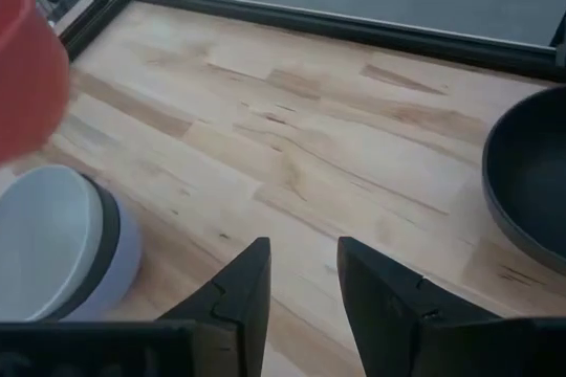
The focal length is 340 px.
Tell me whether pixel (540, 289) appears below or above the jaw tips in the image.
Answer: Below
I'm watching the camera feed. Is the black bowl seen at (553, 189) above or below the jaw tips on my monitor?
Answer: Above
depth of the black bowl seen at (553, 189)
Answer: 27.8 cm
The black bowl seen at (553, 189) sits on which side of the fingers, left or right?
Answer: Right
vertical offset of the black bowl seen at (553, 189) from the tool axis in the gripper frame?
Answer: 4.1 cm down
